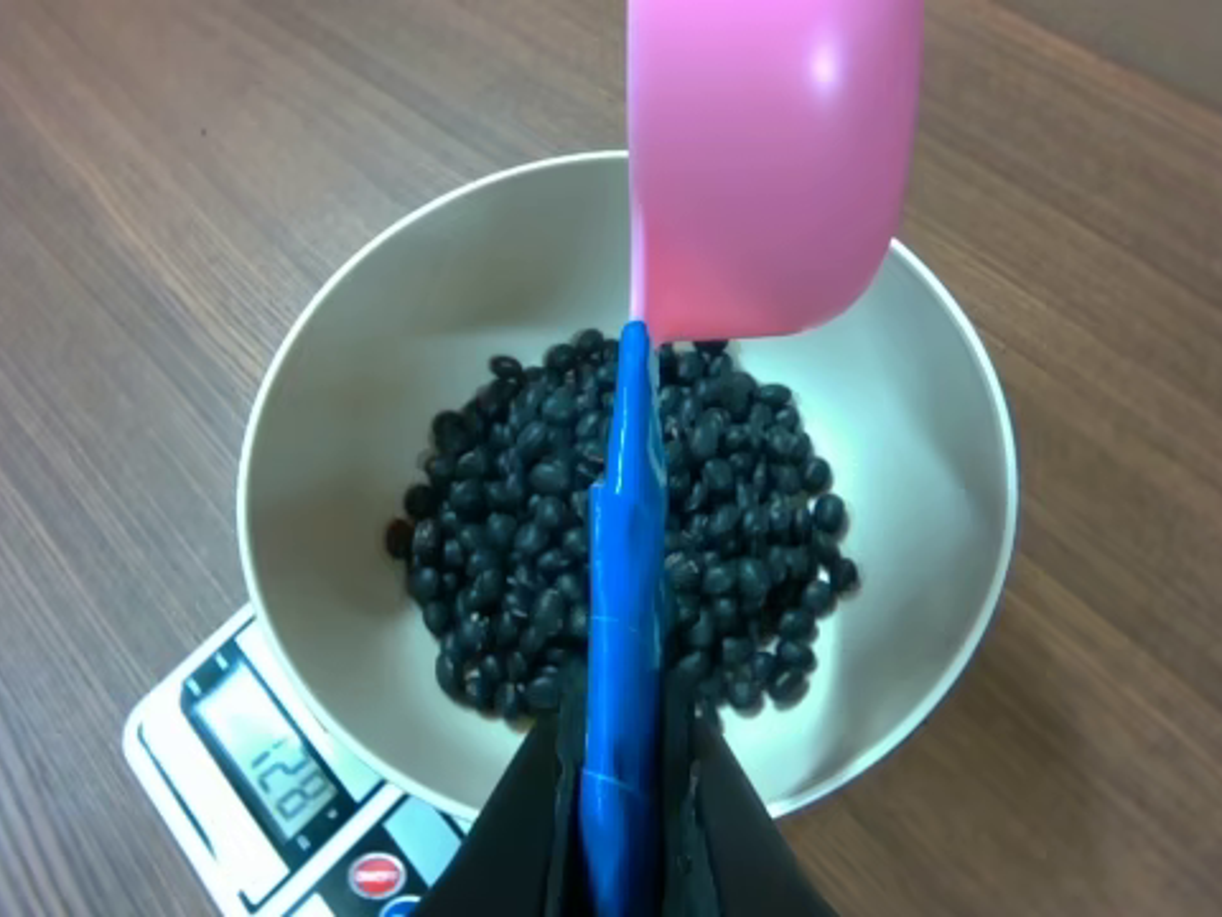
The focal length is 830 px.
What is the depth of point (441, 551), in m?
0.22
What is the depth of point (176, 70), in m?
0.41
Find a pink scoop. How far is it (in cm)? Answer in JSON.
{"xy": [772, 80], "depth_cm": 10.2}
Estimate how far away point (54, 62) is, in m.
0.42
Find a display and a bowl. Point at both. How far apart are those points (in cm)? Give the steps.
Display: pixel (278, 773), depth ≈ 23.2 cm
Bowl: pixel (495, 271), depth ≈ 23.5 cm
Gap in the image plane ≈ 15.5 cm
Depth gap = 23.5 - 23.2 = 0.3 cm
Straight-line distance = √(gap in the image plane² + depth gap²) = √(15.5² + 0.3²) = 15.5 cm
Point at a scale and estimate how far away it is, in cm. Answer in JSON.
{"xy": [309, 841], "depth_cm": 22.4}
